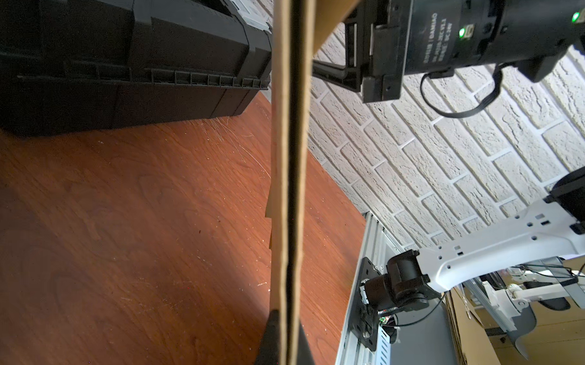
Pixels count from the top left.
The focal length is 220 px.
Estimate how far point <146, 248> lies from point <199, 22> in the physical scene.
roughly 27.1 centimetres
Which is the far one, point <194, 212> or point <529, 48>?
point <194, 212>
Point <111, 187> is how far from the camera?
The depth is 26.8 centimetres.
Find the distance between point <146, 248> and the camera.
About 25.8 centimetres from the camera.
